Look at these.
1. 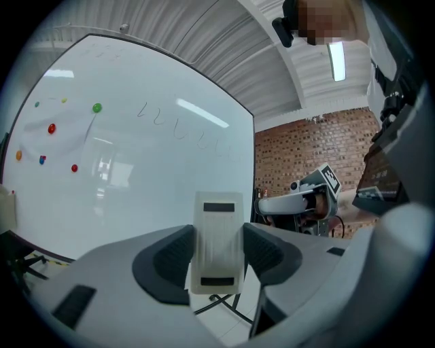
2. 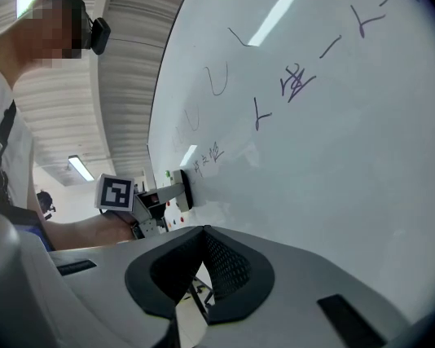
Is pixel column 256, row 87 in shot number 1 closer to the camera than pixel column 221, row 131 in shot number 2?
No

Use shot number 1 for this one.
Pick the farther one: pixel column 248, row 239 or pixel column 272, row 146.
Pixel column 272, row 146

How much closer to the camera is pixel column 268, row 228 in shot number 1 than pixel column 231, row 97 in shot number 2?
83 mm

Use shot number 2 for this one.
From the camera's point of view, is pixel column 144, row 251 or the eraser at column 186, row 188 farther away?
The eraser at column 186, row 188

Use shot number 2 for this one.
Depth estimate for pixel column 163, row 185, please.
602 mm

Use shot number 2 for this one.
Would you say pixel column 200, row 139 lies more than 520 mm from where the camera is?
No

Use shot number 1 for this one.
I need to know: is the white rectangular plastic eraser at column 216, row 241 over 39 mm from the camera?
Yes

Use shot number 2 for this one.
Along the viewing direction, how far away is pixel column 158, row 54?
995 mm

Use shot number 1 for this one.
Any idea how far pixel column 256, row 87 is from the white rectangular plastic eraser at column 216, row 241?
2219 mm

